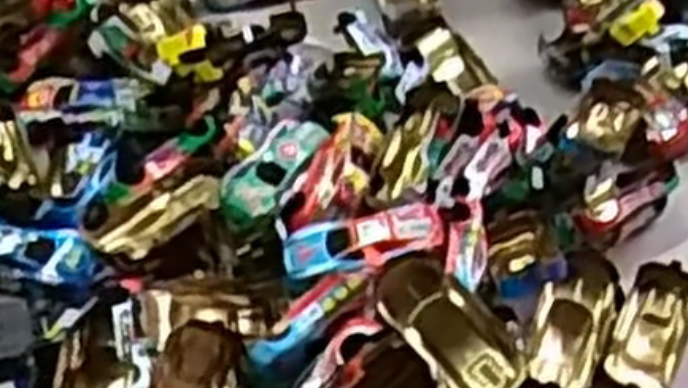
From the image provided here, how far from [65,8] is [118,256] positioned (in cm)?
13.9

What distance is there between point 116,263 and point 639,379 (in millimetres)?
211

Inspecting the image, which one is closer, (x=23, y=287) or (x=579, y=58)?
(x=23, y=287)

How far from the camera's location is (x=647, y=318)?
1.651 feet

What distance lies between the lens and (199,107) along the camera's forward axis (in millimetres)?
568

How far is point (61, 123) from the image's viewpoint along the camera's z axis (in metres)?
0.58

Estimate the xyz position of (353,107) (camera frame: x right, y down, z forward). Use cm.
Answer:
(0.5, -3.8, 56.3)

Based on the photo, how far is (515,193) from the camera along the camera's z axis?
0.53 metres

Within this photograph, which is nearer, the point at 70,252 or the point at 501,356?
the point at 501,356

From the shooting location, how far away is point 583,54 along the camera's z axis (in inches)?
24.45

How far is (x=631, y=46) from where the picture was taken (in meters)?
0.59

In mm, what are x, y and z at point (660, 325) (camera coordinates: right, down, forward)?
(128, 53, 501)

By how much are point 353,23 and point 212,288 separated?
0.17 meters

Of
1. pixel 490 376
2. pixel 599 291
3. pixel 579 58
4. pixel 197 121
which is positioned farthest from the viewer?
pixel 579 58

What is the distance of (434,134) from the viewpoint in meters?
0.53

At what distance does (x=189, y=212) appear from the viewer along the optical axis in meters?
0.52

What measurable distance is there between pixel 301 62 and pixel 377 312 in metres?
0.17

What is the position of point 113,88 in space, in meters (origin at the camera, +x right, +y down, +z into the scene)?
(-0.102, -0.047, 0.582)

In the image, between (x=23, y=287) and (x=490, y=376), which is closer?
(x=490, y=376)

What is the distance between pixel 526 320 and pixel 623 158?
127mm

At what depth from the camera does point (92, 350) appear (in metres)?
0.49

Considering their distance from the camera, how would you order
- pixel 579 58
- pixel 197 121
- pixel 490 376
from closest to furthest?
pixel 490 376 < pixel 197 121 < pixel 579 58

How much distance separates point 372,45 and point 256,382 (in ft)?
0.65
